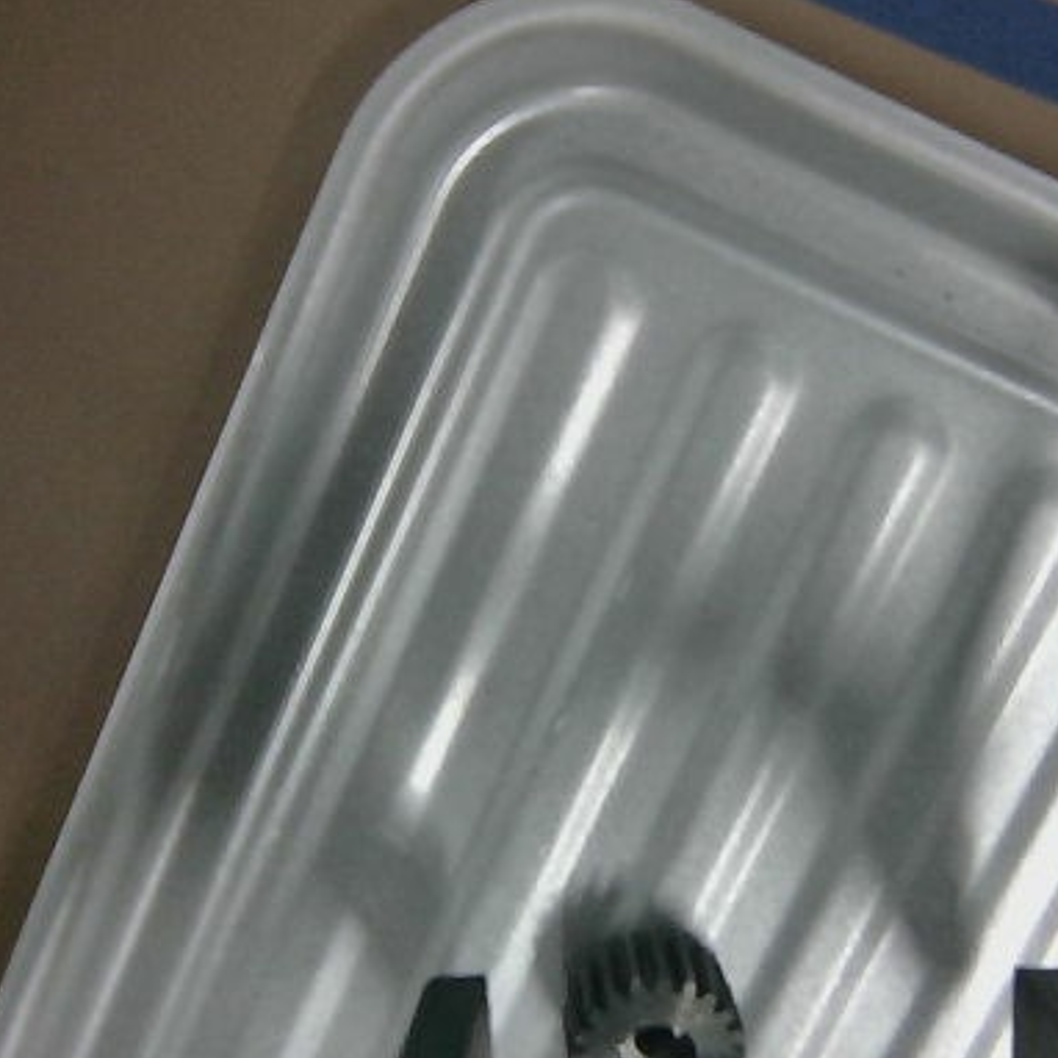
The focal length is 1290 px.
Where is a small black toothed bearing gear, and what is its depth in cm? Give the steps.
Location: (652, 1020)
Edges: (570, 1049), (734, 1008)
Apparent size = √((734 − 570)² + (1049 − 1008)²) = 169 px
Physical size ≈ 2.0 cm
Distance = focal length × physical size / apparent size = 1290 × 2.0 / 169 = 15.3 cm
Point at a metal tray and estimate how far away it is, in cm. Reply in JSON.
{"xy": [754, 516], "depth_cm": 15.3}
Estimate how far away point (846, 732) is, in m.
0.158
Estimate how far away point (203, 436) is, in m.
0.151
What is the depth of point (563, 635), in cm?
15.4
